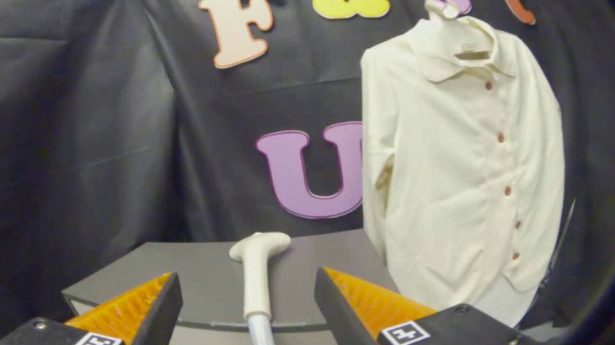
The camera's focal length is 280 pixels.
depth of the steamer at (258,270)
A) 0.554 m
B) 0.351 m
B
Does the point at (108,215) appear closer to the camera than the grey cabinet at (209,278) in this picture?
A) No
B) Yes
A
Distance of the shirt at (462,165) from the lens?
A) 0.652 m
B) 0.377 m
B
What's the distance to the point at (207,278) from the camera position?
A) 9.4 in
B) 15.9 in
B
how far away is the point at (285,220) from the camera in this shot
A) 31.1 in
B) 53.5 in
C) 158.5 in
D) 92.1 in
A
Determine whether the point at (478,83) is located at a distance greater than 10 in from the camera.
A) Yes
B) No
A
